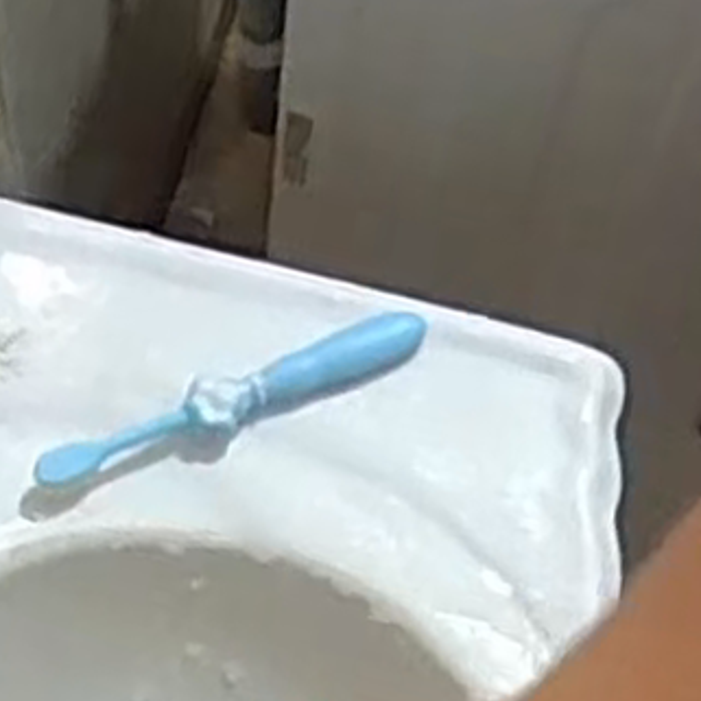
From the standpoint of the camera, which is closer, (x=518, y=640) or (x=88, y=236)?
(x=518, y=640)

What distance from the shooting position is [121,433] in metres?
0.56

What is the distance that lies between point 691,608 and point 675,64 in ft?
1.35

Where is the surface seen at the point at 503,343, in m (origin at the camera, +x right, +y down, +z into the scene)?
(0.053, -0.003, 0.588)

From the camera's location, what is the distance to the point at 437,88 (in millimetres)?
757

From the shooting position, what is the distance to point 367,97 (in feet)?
2.54

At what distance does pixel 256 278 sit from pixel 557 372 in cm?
11.2

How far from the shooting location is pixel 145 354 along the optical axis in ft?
1.92

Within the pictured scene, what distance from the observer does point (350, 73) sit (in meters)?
0.76

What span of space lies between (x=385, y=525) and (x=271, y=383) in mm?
61

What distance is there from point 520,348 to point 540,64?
7.42 inches

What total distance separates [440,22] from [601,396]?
0.706 feet

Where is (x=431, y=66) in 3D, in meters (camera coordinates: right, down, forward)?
(0.037, -0.129, 0.745)

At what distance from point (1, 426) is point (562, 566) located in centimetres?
19.8

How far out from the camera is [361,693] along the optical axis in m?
0.56

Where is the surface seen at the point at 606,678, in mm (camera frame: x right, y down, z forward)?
(52, 67, 347)

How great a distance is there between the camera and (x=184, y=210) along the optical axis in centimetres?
159.7

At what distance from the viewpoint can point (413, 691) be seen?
55.1 centimetres

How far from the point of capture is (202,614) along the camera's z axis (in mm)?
574
